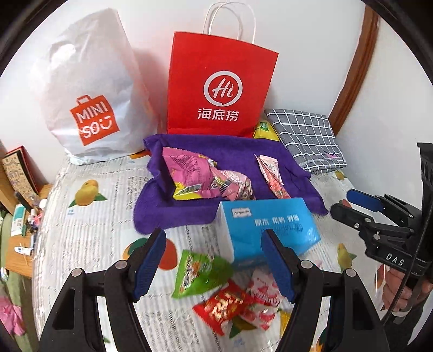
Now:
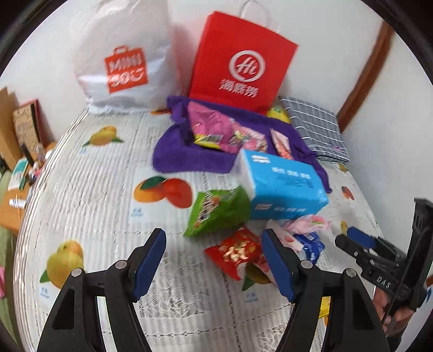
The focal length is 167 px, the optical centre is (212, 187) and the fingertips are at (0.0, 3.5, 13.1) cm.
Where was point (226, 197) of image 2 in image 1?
[205, 267]
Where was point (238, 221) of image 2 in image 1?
[219, 283]
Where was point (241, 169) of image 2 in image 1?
[222, 226]
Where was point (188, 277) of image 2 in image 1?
[181, 331]
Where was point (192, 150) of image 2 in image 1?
[170, 210]
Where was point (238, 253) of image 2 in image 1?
[221, 312]
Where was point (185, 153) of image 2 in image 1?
[162, 215]
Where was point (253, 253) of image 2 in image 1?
[235, 312]
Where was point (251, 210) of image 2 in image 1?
[233, 268]
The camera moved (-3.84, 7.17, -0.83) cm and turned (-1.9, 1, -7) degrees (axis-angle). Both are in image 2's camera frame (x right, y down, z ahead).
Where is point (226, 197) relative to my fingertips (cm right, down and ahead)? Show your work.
In image 1: (205, 267)
Lens distortion: too large to triangulate
Depth ≈ 18.2 cm
Right of the camera = (x − centre x) × depth / focal length = (226 − 212) × 18.2 / 167 = 1.5 cm
Down from the camera = (y − centre y) × depth / focal length = (197 − 187) × 18.2 / 167 = 1.1 cm
Offset = (right, down, depth) − fingertips = (1.5, 1.1, 18.2) − (0.0, 3.5, 13.1) = (1.5, -2.4, 5.1) cm
Would closing now pinch that exact spot? no
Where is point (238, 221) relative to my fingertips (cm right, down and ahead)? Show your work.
In image 1: (219, 283)
Lens distortion: too large to triangulate
Depth ≈ 19.2 cm
Right of the camera = (x − centre x) × depth / focal length = (238 − 212) × 19.2 / 167 = 3.0 cm
Down from the camera = (y − centre y) × depth / focal length = (221 − 187) × 19.2 / 167 = 3.9 cm
Offset = (right, down, depth) − fingertips = (3.0, 3.9, 19.2) − (0.0, 3.5, 13.1) = (3.0, 0.4, 6.1) cm
Would closing now pinch that exact spot? no
